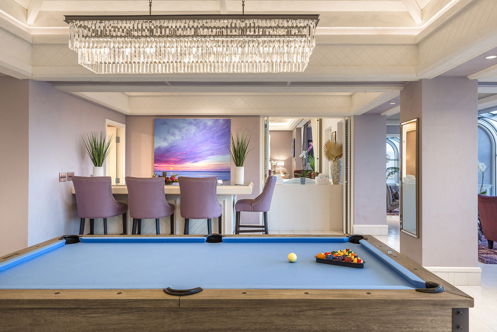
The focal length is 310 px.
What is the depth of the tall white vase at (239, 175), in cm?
461.7
